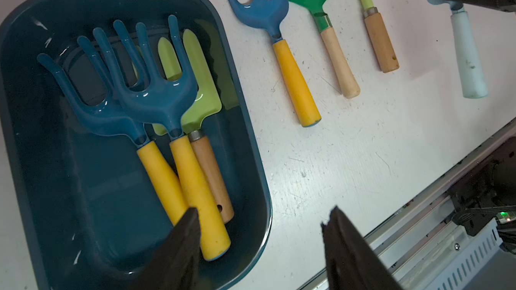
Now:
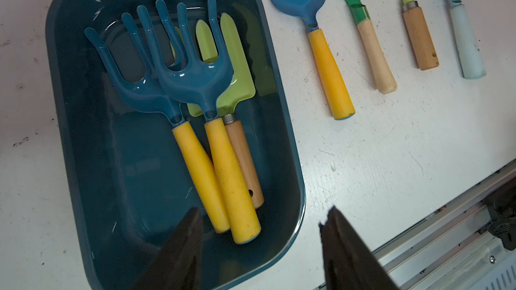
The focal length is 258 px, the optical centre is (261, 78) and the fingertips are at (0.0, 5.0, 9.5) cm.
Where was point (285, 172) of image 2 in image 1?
[252, 184]
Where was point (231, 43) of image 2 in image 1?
[195, 59]
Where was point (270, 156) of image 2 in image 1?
[239, 168]
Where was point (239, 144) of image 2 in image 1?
[207, 159]
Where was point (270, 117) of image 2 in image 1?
[237, 129]
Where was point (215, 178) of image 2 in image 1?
[182, 197]
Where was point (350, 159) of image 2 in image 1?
[320, 164]
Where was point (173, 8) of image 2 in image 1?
[133, 28]
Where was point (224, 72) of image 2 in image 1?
[189, 89]
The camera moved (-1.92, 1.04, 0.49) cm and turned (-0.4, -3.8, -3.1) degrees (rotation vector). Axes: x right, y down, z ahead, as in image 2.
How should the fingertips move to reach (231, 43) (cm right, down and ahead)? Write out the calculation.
Same point in image 1: (195, 59)
Lens distortion: small
With the camera's turn undone = (195, 59) rotated by (0.4, 3.8, 3.1) degrees = (214, 54)
Parallax in x = 214 - 231 = -17 px
Pixels from centre = 214 - 261 = -47 px
Depth = (focal length · move right - pixels from centre · move ahead) / parallax = (258 · (-1.92) - (-47) · 0.49) / (-17) = (-495.36 - (-23.03)) / (-17) = -472.33 / (-17) = 27.8 cm
Right of the camera ≈ -3.2 cm
Down from the camera ≈ -3.5 cm
Offset = (right, down, depth) - fingertips = (-3.2, -3.5, 27.8) - (0.0, 5.0, 9.5) = (-3.2, -8.5, 18.3) cm
If I closed now, would that point be between the fingertips? no
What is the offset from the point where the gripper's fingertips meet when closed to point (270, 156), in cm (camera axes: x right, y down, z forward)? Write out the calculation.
Same point in image 1: (239, 168)
Lens distortion: small
With the camera's turn undone = (239, 168) rotated by (0.4, 3.8, 3.1) degrees = (251, 165)
Parallax in x = 251 - 270 = -19 px
Pixels from centre = 251 - 261 = -10 px
Depth = (focal length · move right - pixels from centre · move ahead) / parallax = (258 · (-1.92) - (-10) · 0.49) / (-19) = (-495.36 - (-4.9)) / (-19) = -490.46 / (-19) = 25.8 cm
Right of the camera ≈ 1.0 cm
Down from the camera ≈ 7.4 cm
Offset = (right, down, depth) - fingertips = (1.0, 7.4, 25.8) - (0.0, 5.0, 9.5) = (1.0, 2.4, 16.3) cm
If I closed now, would that point be between the fingertips? no
